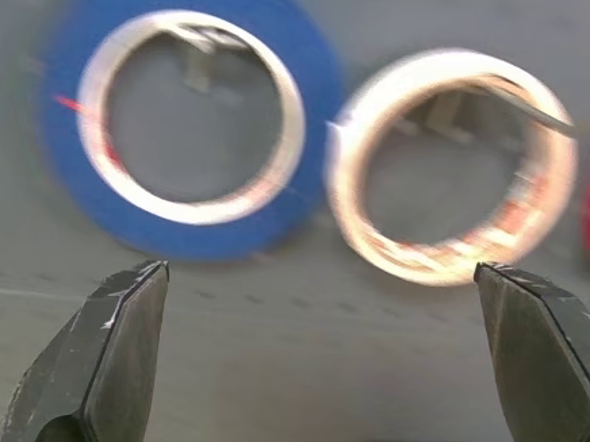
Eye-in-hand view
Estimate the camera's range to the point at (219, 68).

From the viewpoint of this photo, the point at (219, 68) is 20.4 centimeters away.

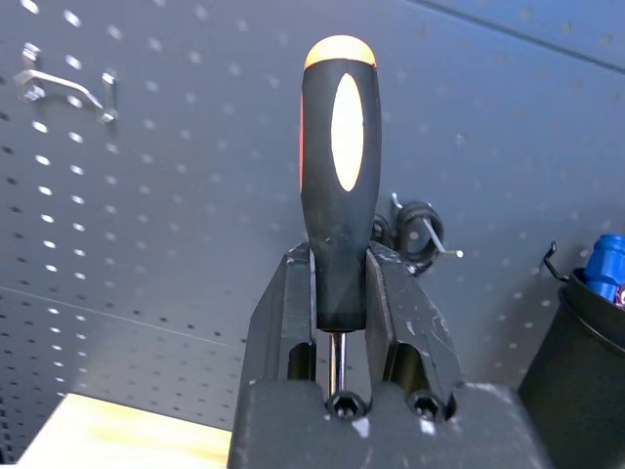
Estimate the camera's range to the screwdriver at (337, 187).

From the viewpoint of this photo, the screwdriver at (337, 187) is 11.0 centimeters away.

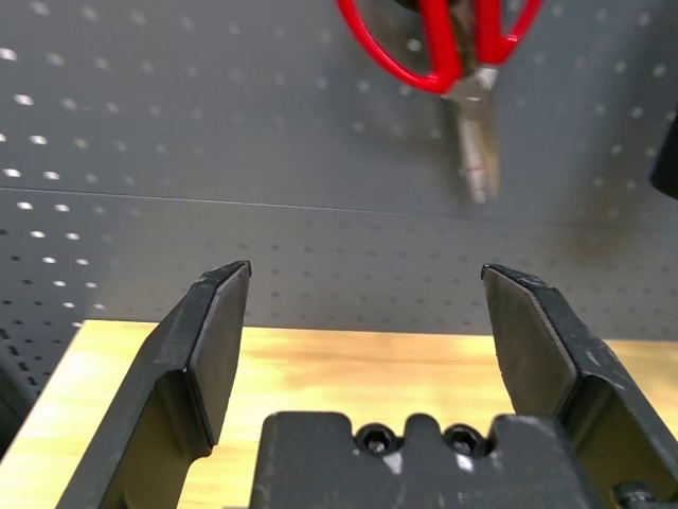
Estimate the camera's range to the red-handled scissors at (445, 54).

From the viewpoint of this photo, the red-handled scissors at (445, 54) is 19.5 centimeters away.

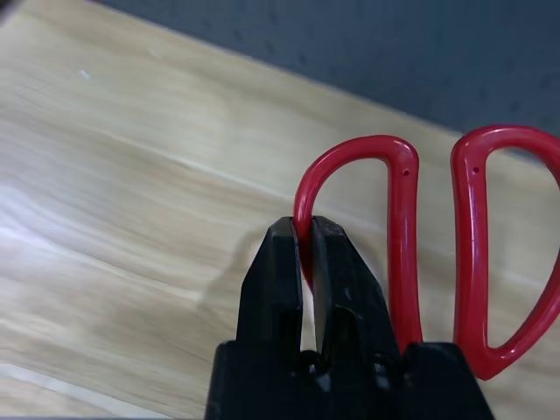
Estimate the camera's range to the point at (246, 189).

From the viewpoint of this photo, the point at (246, 189) is 22.1 centimeters away.

